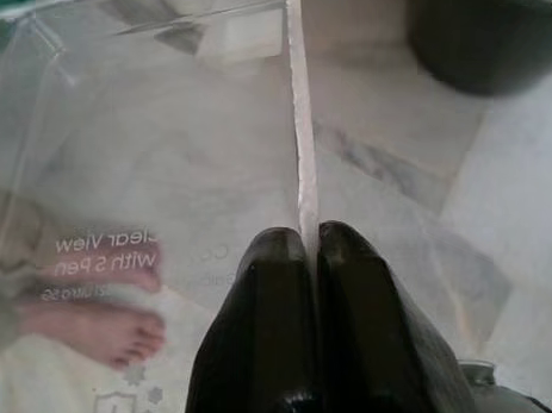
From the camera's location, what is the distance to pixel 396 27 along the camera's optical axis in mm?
764

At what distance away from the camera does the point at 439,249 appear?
669 millimetres

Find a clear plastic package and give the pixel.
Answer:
(122, 195)

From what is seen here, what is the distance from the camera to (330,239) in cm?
8.5

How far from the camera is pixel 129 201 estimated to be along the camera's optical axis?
0.142 metres

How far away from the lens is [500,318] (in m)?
0.644

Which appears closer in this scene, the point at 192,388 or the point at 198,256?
the point at 192,388

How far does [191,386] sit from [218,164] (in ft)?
0.277

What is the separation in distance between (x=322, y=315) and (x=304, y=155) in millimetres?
38

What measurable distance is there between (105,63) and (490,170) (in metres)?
0.625

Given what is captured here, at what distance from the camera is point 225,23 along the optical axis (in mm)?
159

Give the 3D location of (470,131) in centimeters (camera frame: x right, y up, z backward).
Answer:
(27.7, 10.7, -69.2)

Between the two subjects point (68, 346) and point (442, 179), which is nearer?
point (68, 346)

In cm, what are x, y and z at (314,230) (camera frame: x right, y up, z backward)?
(0.7, -0.5, -9.4)

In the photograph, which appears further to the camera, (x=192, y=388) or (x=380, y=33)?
(x=380, y=33)

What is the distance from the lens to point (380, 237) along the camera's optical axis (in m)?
0.684

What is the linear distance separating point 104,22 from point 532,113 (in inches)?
26.47

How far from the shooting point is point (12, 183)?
0.147 metres
